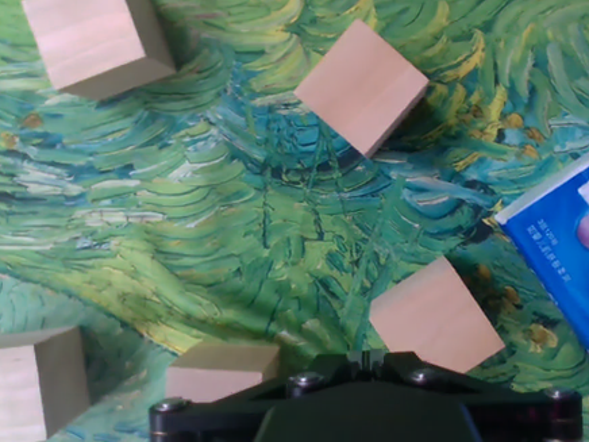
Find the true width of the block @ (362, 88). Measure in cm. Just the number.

6.1

